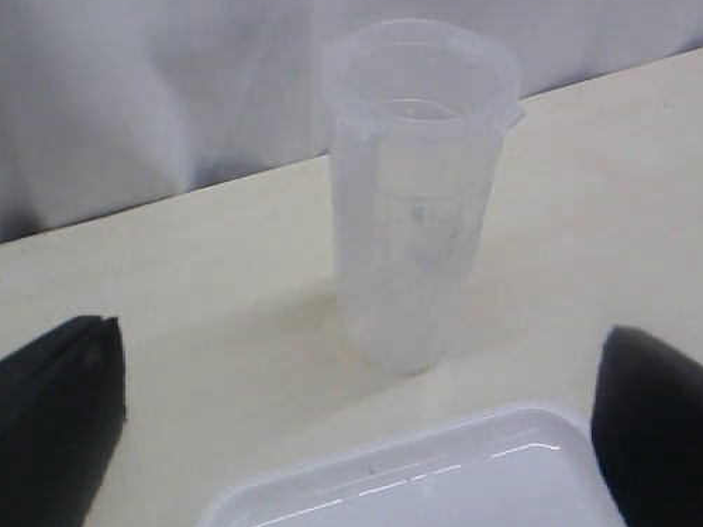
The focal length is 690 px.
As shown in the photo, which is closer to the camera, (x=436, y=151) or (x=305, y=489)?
(x=436, y=151)

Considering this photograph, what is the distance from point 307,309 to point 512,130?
0.241 meters

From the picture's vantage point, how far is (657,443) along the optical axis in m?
0.091

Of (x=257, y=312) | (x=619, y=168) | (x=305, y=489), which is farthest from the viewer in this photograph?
(x=619, y=168)

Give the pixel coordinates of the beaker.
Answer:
(417, 179)

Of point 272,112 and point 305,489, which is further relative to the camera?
point 272,112

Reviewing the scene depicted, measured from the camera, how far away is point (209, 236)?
1.468 ft

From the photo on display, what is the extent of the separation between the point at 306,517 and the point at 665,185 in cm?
34.4

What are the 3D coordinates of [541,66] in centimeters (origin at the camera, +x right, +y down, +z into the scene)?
(15.7, -16.2, 56.0)

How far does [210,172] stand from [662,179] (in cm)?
32.2

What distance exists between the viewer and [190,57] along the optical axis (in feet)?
1.361

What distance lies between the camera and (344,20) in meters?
0.446

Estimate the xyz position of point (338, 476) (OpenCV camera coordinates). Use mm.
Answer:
(-6, 97, 325)

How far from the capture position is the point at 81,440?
0.091 m

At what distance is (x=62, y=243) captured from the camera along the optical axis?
44.1cm

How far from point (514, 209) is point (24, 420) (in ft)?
1.390

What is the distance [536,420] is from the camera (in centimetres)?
34.6

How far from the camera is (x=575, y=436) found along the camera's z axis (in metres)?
0.340
